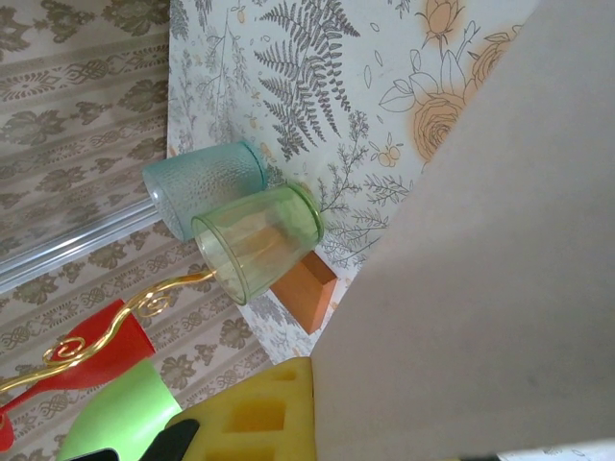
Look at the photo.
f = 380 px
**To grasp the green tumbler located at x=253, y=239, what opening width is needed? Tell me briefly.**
roughly 7.0 centimetres

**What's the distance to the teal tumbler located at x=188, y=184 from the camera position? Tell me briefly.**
It's roughly 32.0 centimetres from the lens.

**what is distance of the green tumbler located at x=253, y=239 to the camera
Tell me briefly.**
Roughly 28.5 centimetres from the viewpoint.

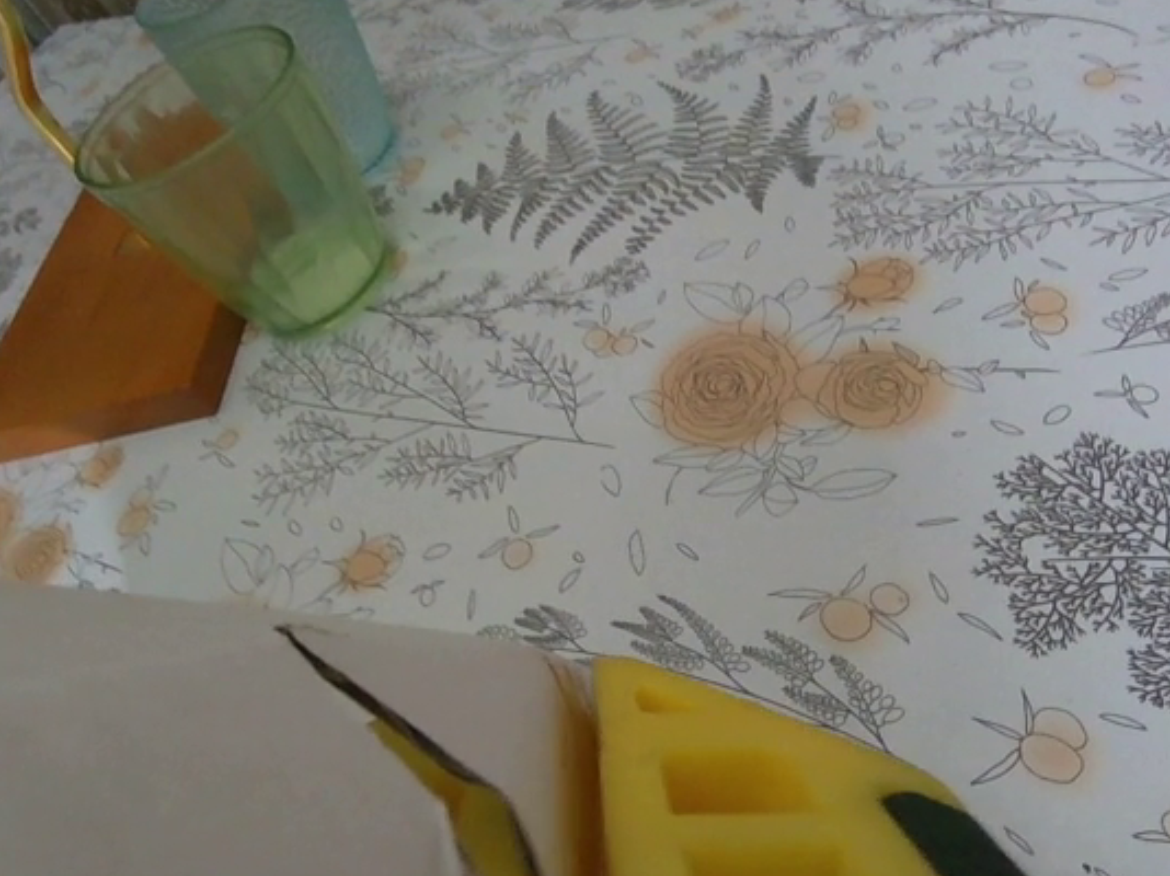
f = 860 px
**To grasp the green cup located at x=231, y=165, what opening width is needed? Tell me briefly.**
roughly 7.0 centimetres

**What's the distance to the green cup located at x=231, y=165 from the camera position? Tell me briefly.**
It's roughly 26.2 centimetres from the lens.

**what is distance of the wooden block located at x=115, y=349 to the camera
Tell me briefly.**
Roughly 33.9 centimetres from the viewpoint.

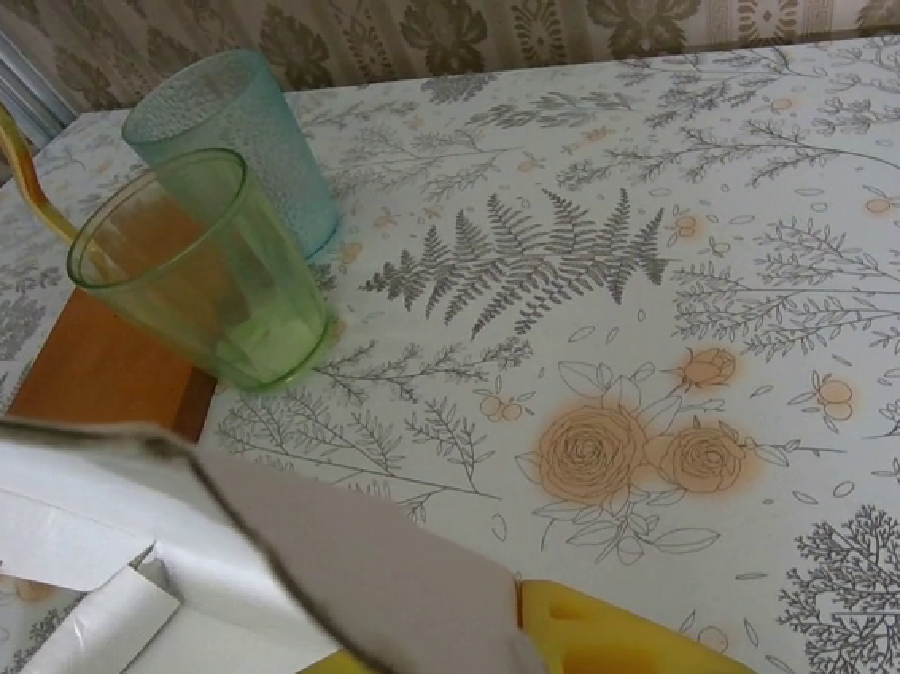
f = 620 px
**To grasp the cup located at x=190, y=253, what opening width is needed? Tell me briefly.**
roughly 7.0 centimetres

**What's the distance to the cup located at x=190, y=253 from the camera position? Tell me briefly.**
It's roughly 22.9 centimetres from the lens.

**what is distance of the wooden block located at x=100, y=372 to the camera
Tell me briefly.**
Roughly 32.5 centimetres from the viewpoint.

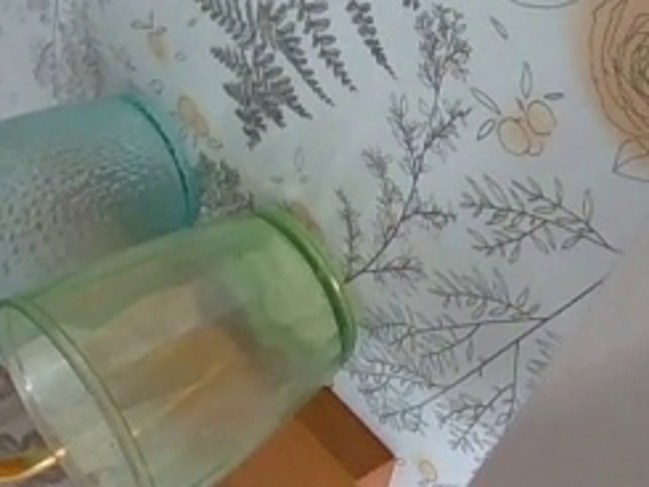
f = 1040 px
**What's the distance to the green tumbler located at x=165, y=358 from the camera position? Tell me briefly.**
It's roughly 28.9 centimetres from the lens.

